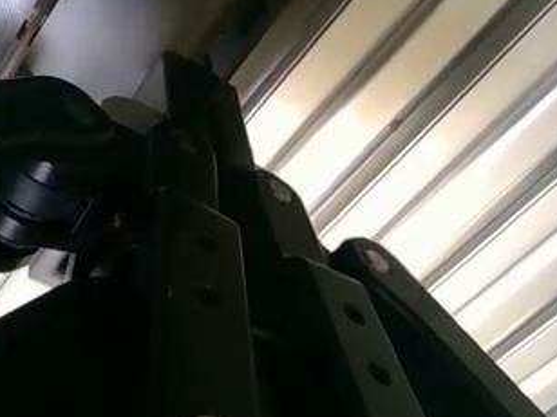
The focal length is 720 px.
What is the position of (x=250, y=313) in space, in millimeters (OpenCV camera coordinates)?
(-4, 14, 102)

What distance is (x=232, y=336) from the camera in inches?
3.10

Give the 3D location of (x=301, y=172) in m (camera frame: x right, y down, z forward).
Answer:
(0.006, -0.010, 0.190)

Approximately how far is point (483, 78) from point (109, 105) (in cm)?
10.1

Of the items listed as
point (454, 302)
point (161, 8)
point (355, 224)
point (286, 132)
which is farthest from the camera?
point (454, 302)

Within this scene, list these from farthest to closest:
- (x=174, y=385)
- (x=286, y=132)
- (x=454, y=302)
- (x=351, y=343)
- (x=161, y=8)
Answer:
1. (x=454, y=302)
2. (x=286, y=132)
3. (x=161, y=8)
4. (x=351, y=343)
5. (x=174, y=385)

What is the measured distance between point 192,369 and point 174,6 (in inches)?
3.96

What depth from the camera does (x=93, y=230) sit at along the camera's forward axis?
0.111 metres

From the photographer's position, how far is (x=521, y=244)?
0.709 feet

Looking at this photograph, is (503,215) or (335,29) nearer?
(335,29)

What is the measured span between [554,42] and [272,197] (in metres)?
0.098

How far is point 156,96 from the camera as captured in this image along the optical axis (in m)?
0.142

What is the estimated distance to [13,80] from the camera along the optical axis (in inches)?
3.98

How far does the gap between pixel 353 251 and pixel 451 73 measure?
0.260ft

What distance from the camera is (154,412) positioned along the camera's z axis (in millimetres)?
65

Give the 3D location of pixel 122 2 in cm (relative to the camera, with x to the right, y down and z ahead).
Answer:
(-3.4, -4.5, 14.9)

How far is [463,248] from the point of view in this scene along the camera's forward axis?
214mm

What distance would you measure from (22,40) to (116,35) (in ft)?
0.069

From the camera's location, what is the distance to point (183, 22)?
0.504 feet

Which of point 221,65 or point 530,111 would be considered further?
point 530,111

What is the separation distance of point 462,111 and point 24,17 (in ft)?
0.358

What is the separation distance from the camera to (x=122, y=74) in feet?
0.524
